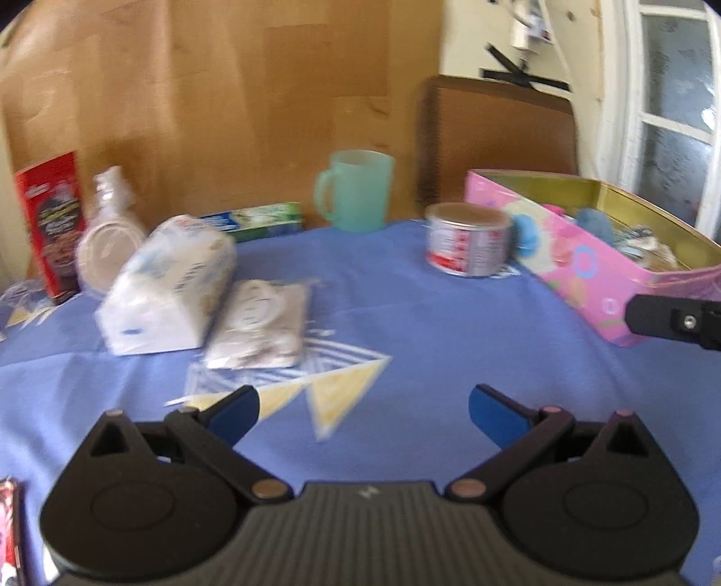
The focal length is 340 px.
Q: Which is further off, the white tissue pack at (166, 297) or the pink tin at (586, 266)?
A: the pink tin
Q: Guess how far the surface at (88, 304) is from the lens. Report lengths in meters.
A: ~0.287 m
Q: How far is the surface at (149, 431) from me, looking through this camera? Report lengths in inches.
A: ~3.1 in
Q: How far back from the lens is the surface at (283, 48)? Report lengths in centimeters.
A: ~35.6 cm
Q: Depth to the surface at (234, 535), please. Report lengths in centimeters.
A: ~4.5 cm
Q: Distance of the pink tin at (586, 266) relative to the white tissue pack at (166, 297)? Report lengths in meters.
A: ~0.331 m
